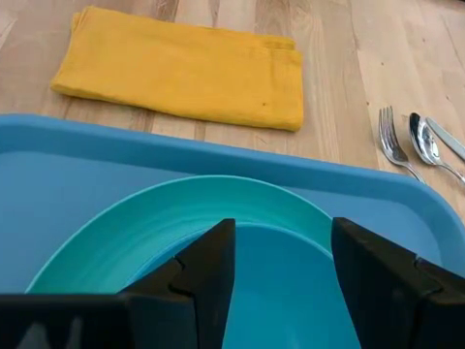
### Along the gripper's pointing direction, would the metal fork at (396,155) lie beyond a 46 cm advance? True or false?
False.

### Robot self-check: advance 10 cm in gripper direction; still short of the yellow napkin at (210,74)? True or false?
True.

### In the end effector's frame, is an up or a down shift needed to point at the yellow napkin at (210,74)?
Move the gripper up.

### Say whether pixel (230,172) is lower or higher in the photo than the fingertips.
Pixel (230,172) is higher in the photo.

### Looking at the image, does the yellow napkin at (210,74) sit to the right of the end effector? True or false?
False.

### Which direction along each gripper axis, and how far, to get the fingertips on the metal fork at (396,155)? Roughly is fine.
It's 15 cm right, 5 cm down and 24 cm forward.

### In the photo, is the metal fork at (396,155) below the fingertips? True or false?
False.

